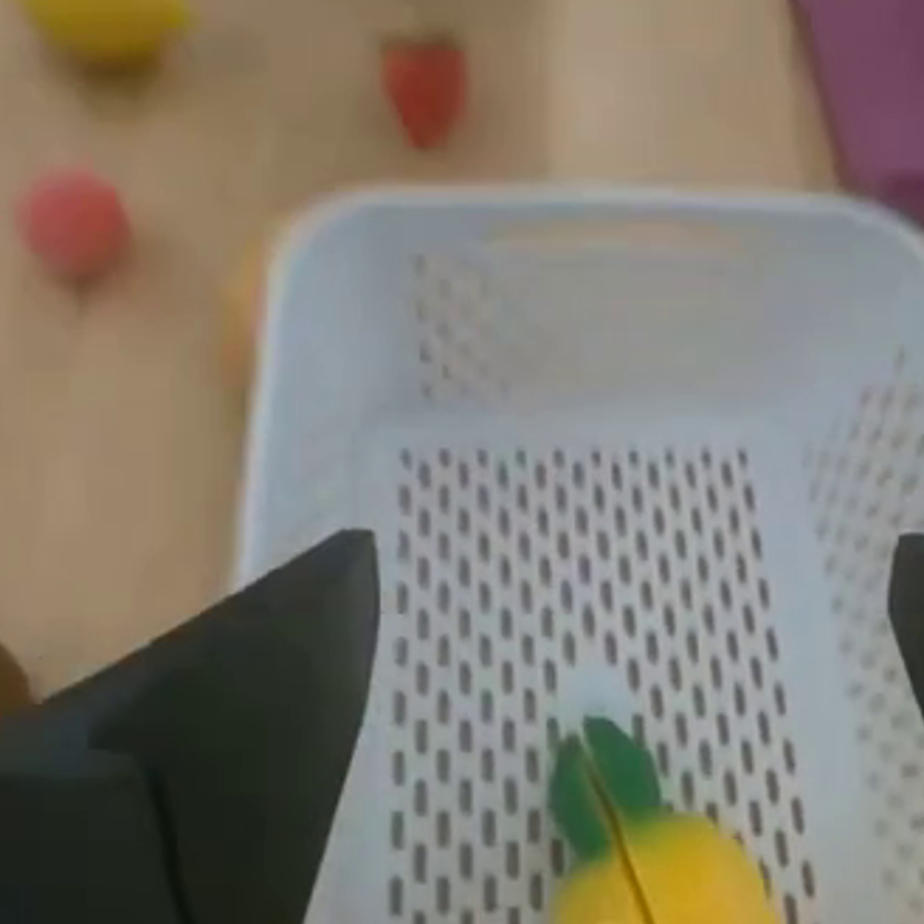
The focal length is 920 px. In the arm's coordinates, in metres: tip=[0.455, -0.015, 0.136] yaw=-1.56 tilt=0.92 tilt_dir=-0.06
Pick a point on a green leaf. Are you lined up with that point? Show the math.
Green leaf: pixel (623, 773)
Where the gripper would land, going straight down: (527, 810)
Offset right in the picture ≈ 0.021 m
Offset up in the picture ≈ 0.005 m
Picture right, in the arm's axes = (cos(yaw), sin(yaw)) = (cos(-1.56), sin(-1.56)) = (0.011, -1.000)
Picture up, in the arm's axes = (-sin(yaw), cos(yaw)) = (1.000, 0.011)
Move = offset right × picture right + offset up × picture up = 0.021 × (0.011, -1.000) + 0.005 × (1.000, 0.011) = (0.005, -0.021) m
Target = tip + move = (0.455, -0.015) + (0.005, -0.021) = (0.460, -0.036) m
Length of the move = √(0.005² + (-0.021)²) = 0.022 m
Lined up (within 0.02 m)? 0.022 ≥ 0.02, so no
